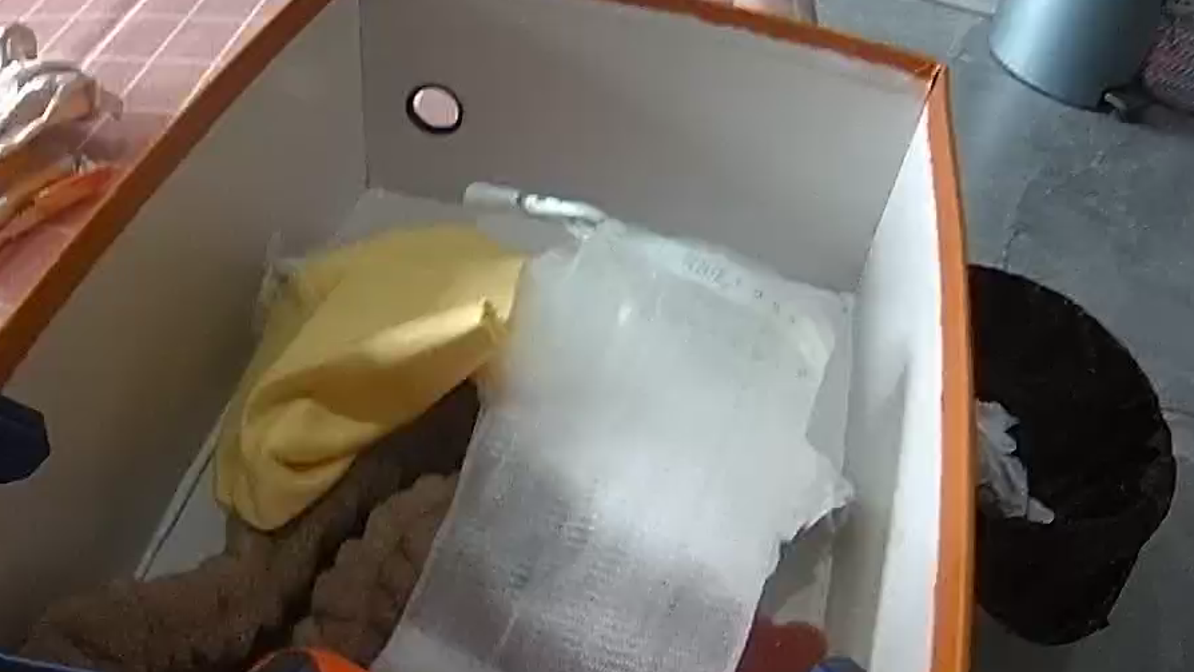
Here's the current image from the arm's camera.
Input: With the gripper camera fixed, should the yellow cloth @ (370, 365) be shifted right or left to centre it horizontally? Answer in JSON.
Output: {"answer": "right"}
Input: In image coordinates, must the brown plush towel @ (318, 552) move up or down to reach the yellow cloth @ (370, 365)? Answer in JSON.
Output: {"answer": "up"}
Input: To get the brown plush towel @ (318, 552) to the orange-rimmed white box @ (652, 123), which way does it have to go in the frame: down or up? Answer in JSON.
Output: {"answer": "up"}
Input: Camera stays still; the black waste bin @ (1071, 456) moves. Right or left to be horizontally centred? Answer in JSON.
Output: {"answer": "left"}
